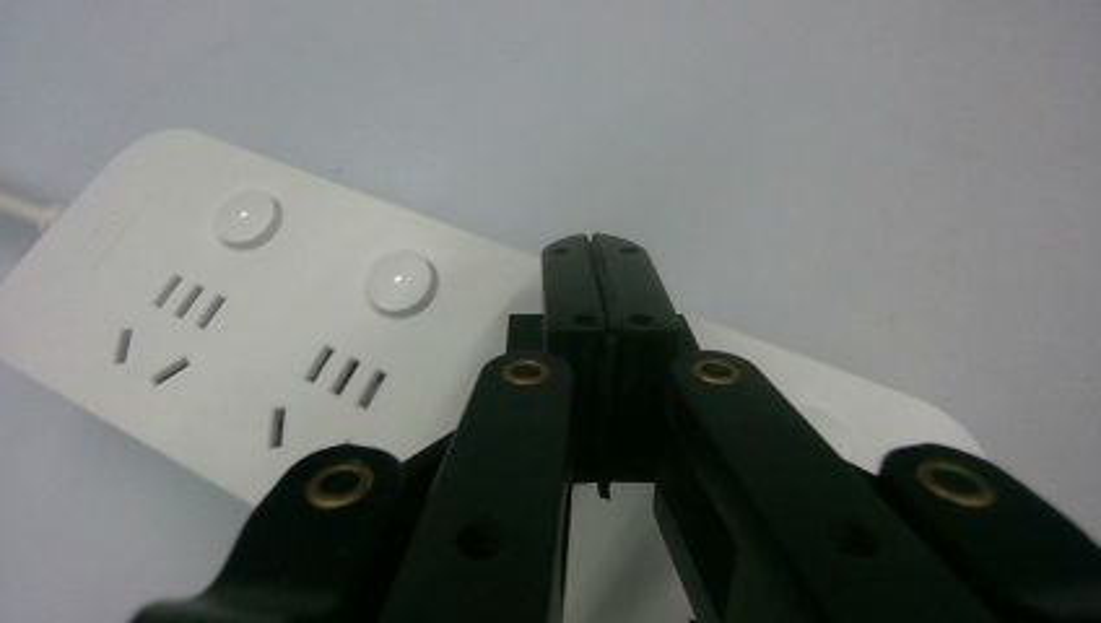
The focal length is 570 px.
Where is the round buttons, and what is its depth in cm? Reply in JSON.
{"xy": [401, 281], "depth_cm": 11.8}
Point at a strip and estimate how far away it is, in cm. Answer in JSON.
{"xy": [235, 323], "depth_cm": 12.0}
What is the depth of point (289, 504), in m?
0.057
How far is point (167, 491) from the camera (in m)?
0.137
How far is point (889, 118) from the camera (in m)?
0.162
